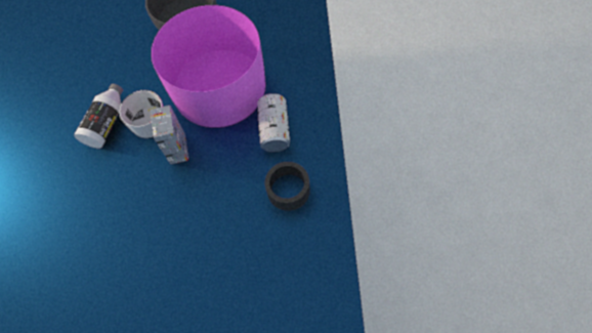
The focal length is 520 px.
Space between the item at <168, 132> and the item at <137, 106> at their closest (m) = 0.018
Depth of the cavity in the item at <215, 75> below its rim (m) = 0.159
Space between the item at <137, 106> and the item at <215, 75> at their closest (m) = 0.023
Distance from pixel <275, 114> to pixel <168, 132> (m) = 0.238
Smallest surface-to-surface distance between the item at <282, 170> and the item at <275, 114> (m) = 0.050
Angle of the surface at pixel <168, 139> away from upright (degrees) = 1
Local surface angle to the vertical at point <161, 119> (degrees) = 90
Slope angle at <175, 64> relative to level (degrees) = 87
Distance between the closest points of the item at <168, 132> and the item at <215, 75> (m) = 0.030
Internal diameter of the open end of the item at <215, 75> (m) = 0.237
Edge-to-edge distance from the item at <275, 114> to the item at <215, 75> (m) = 0.008
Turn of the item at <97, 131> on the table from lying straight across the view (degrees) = 74
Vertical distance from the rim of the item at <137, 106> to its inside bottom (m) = 0.061
